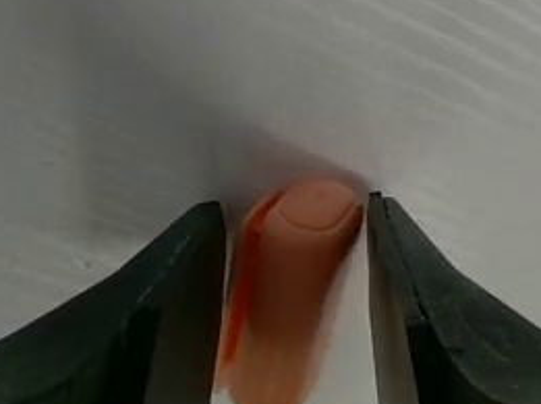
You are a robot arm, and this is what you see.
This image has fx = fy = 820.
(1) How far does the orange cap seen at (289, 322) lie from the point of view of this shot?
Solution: 15.0 cm.
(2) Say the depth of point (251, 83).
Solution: 14.1 cm.
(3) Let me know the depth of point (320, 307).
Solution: 15.0 cm.
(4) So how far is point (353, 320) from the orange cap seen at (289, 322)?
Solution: 2.4 cm.
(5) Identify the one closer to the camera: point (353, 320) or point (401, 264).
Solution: Point (401, 264).
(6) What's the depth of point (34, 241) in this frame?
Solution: 15.4 cm.
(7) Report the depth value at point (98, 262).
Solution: 15.7 cm.
